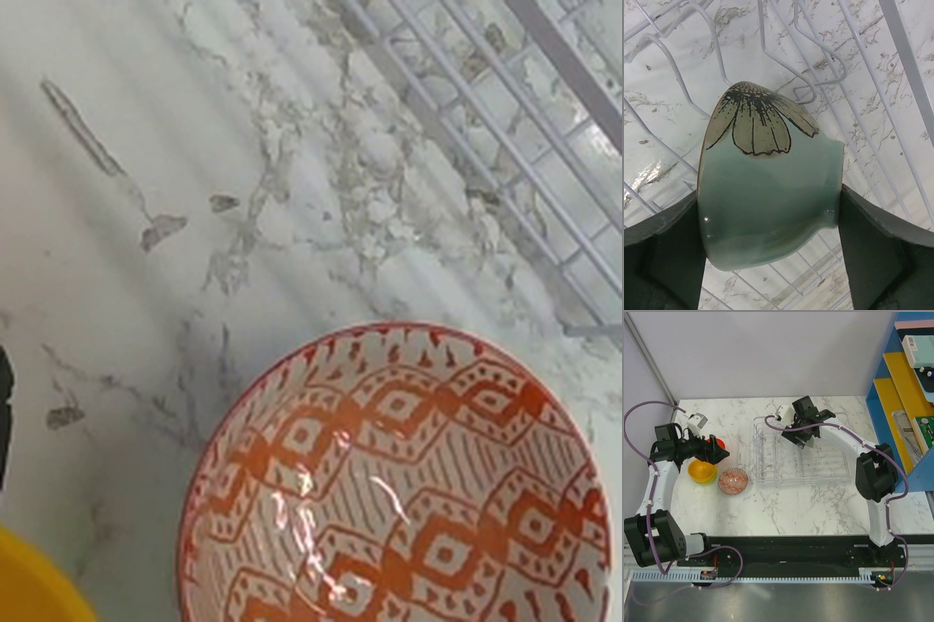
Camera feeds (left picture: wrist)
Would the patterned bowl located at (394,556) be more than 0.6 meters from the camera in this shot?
no

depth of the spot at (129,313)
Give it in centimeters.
approximately 32.5 centimeters

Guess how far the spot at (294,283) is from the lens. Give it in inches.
approximately 13.4 inches

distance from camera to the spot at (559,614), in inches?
approximately 11.8 inches

